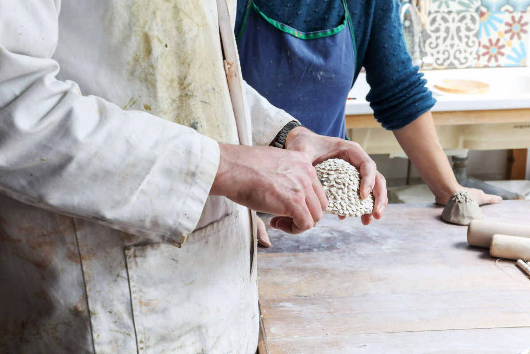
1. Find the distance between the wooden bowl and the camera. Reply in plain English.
The wooden bowl sits 2012 mm from the camera.
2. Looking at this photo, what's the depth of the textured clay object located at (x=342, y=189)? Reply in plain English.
In this image, the depth of the textured clay object located at (x=342, y=189) is roughly 924 mm.
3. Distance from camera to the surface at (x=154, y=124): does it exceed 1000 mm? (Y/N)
N
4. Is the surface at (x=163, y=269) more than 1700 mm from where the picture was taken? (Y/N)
N
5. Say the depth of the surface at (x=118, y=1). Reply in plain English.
Along the camera's viewing axis, the surface at (x=118, y=1) is 755 mm out.
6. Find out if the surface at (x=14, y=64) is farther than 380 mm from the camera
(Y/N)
Y
